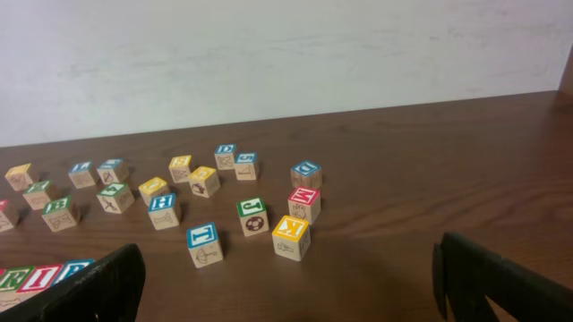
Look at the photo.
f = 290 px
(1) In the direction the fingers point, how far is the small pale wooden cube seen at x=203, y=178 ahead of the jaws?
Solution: Roughly 27.7 cm.
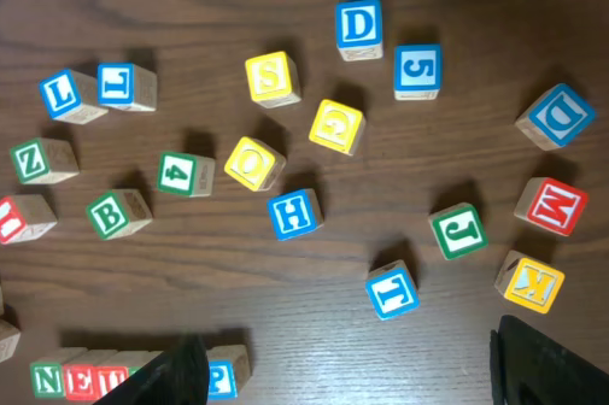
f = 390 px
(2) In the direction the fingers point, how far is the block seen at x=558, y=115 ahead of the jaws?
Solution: Roughly 18.1 cm.
